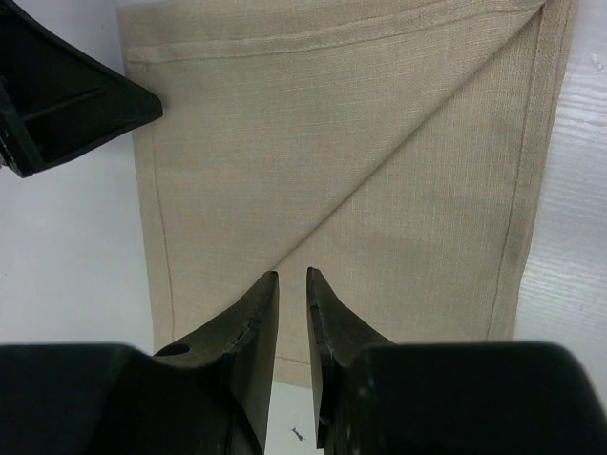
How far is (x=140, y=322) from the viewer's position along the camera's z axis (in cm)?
30.9

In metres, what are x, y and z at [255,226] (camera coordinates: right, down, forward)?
(-0.031, -0.001, 0.243)

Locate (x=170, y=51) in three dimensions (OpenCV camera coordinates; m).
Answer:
(-0.082, -0.108, 0.230)

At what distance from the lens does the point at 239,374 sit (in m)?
0.063

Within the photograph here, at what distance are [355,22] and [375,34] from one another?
0.041 feet

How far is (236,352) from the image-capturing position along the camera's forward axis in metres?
0.072

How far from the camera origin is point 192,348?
75 mm

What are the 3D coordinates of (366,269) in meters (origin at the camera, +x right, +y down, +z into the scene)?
(0.038, 0.025, 0.226)

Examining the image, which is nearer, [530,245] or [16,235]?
[530,245]

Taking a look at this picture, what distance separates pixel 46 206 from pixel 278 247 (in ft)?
0.692

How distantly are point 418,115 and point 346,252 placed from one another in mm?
86

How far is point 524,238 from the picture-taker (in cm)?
19.2

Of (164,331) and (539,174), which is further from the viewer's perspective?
(164,331)

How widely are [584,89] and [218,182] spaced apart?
20.0cm

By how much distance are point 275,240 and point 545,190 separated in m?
0.151

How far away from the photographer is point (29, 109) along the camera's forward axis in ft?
0.561

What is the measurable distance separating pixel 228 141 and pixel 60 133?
0.089 metres

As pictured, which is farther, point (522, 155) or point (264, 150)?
point (264, 150)

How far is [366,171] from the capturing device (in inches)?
8.27

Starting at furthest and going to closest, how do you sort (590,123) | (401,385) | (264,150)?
(264,150) → (590,123) → (401,385)

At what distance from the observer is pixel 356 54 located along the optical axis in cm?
19.6

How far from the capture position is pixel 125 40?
24.2 centimetres

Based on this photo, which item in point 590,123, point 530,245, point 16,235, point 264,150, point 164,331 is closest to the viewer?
point 590,123
